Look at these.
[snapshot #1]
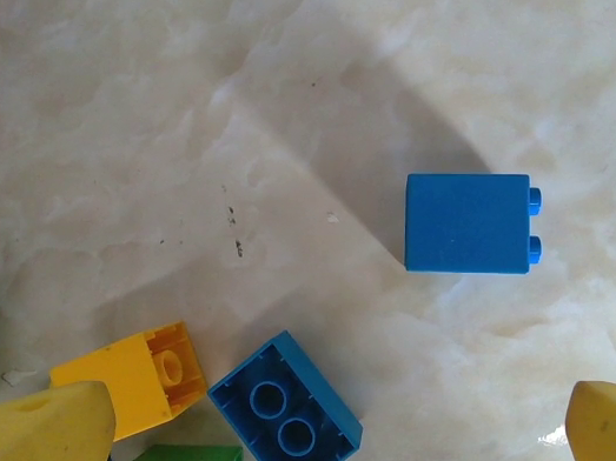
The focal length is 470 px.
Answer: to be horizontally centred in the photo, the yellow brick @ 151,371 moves right.
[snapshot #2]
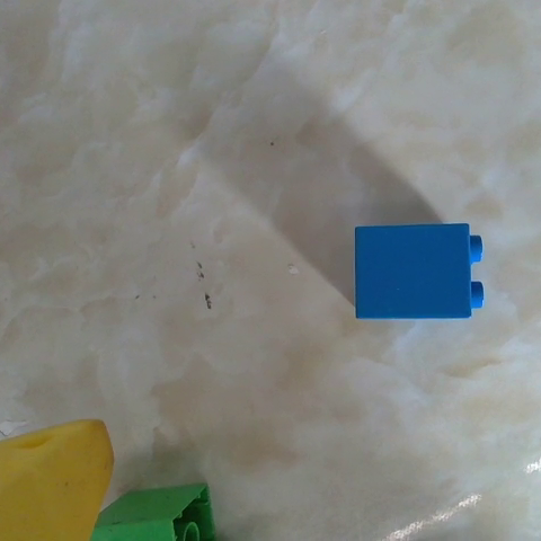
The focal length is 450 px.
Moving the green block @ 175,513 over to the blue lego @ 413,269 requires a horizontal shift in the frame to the right.
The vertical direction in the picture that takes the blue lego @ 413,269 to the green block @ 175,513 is down.
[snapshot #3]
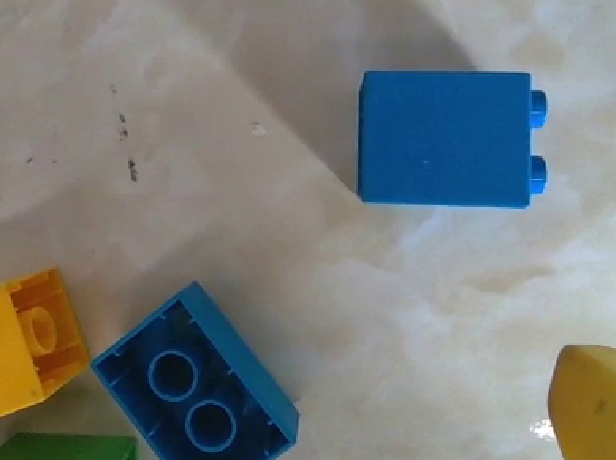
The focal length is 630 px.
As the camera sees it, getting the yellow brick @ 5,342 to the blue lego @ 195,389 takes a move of 5 centimeters right, 1 centimeter down and 0 centimeters forward.
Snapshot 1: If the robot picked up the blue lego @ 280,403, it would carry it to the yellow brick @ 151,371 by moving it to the left in the frame.
